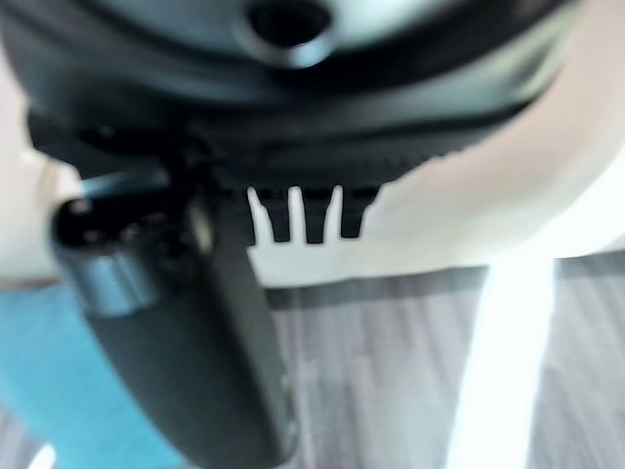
Q: depth of the spot at pixel 603,218
Report lengths in centimeters.
A: 45.0 cm.
Q: depth of the spot at pixel 587,358
Report lengths in centimeters.
A: 52.9 cm.
Q: depth of the spot at pixel 594,254
Report lengths in centimeters.
A: 60.4 cm.
Q: depth of the spot at pixel 349,386
Report lengths in centimeters.
A: 56.0 cm.
Q: depth of the spot at pixel 22,293
Report lengths in centimeters.
A: 39.8 cm.
Q: depth of the spot at pixel 172,355
Report lengths in centimeters.
A: 7.0 cm.
Q: What depth would a depth sensor at the camera report for the spot at pixel 461,303, in centimeters?
A: 59.9 cm.
